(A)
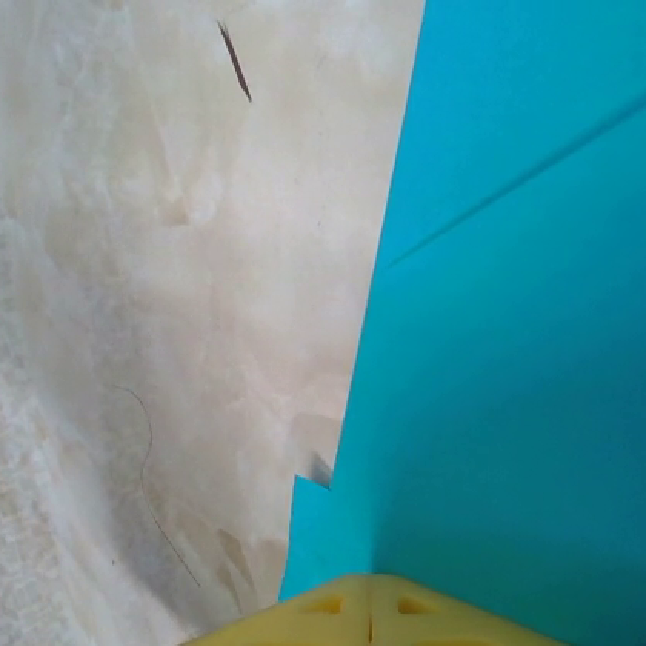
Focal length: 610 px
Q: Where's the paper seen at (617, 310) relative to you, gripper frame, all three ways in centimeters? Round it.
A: 2 centimetres right, 5 centimetres up, 1 centimetre back
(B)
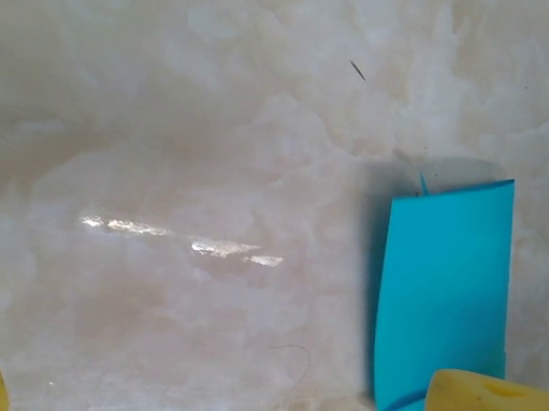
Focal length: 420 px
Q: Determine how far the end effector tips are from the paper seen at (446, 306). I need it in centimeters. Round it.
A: Approximately 16 centimetres
